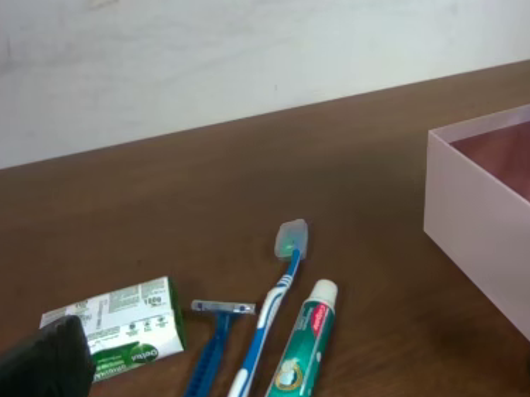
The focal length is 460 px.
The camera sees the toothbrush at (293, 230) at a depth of 38 cm.
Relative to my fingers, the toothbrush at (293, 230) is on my left.
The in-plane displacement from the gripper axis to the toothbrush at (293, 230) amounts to 2 cm left and 14 cm down.
